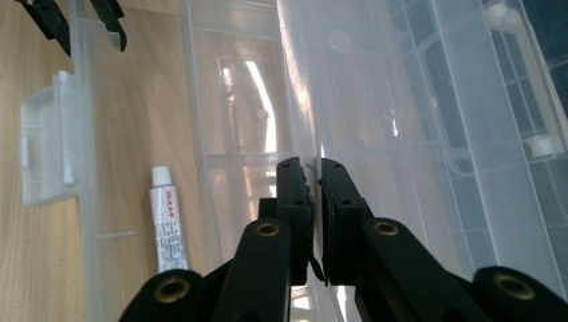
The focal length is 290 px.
What's the camera's distance to the small white glue tube at <166, 224> in inches? Just the number.
9.0

So how far away from us is the spot at pixel <212, 244> in this picture in inches? Just the number.
10.3

If I drew a straight line from the spot at pixel <212, 244> to the small white glue tube at <166, 224>, how long would it be in inches? Just the number.
1.9

